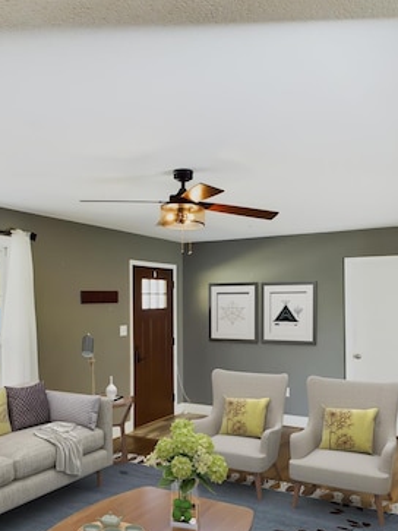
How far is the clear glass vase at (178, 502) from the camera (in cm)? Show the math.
Endpoints: (177, 482), (177, 528)
Physical size ~ 24.4 cm
Size in pixels = 528 - 482 = 46 px
Focal length ~ 500 px
Distance from the camera = focal length * physical size / size in pixels = 500 * 24.4 / 46 = 265.2 cm
